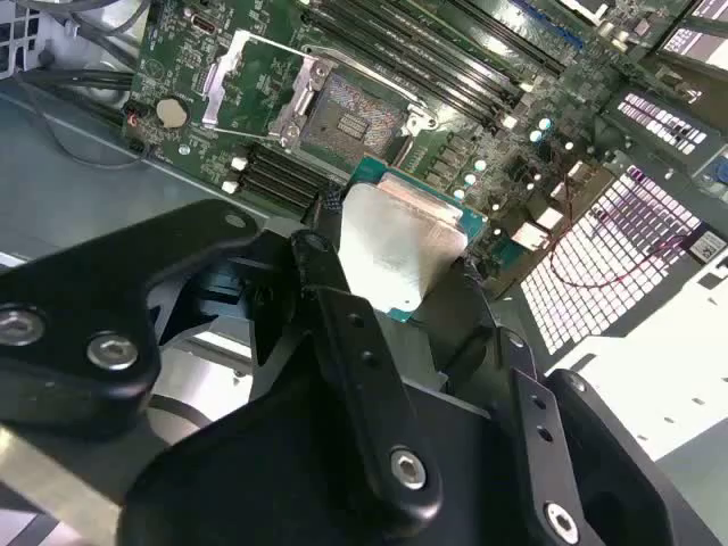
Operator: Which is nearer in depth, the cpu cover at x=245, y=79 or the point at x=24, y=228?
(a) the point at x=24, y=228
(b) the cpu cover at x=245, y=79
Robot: a
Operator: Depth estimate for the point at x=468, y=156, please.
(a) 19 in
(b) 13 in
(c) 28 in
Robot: b
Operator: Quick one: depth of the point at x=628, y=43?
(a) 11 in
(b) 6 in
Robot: a
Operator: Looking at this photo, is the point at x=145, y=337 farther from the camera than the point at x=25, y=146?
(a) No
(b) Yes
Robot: a
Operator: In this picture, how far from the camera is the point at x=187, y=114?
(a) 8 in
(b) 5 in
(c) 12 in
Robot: c
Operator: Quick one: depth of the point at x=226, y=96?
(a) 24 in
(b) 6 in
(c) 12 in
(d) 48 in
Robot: c
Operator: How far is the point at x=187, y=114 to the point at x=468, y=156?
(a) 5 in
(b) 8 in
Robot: b
